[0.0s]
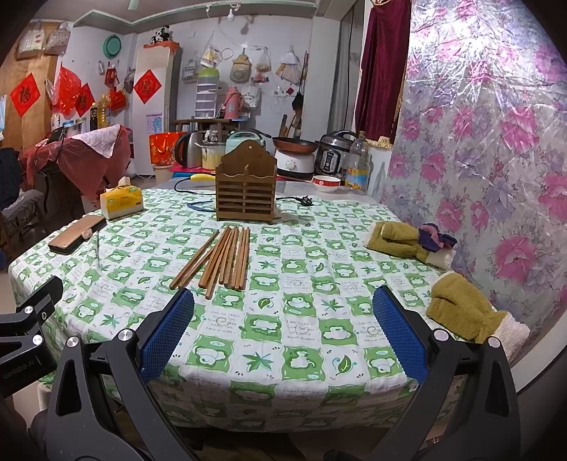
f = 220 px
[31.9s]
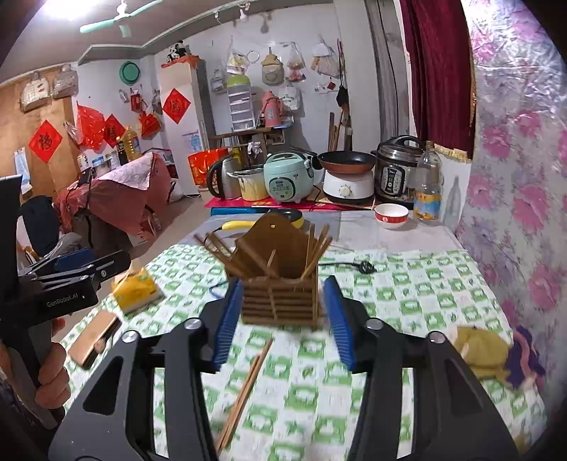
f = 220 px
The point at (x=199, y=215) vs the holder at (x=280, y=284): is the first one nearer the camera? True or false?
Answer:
false
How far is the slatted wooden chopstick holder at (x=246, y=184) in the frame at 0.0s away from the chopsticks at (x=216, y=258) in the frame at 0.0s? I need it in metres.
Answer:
0.211 meters
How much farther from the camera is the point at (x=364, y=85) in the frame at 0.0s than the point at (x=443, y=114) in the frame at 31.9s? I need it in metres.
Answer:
0.422 meters
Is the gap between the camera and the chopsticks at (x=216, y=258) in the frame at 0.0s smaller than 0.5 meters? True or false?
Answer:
true
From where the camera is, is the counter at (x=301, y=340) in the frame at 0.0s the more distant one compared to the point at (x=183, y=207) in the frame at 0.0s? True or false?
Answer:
false
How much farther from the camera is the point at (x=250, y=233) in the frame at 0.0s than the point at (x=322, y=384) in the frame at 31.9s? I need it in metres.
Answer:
0.219 meters
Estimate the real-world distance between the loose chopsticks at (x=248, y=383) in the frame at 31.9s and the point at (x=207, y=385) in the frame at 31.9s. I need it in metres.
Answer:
0.067 meters
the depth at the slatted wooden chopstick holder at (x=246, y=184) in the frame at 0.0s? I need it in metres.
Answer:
0.499 meters
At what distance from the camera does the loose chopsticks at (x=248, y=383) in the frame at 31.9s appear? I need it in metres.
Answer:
0.263 meters
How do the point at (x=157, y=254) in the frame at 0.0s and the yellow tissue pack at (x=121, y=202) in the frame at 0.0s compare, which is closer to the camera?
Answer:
the point at (x=157, y=254) in the frame at 0.0s
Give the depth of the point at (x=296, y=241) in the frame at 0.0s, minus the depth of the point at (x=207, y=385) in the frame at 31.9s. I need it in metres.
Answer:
0.192 meters
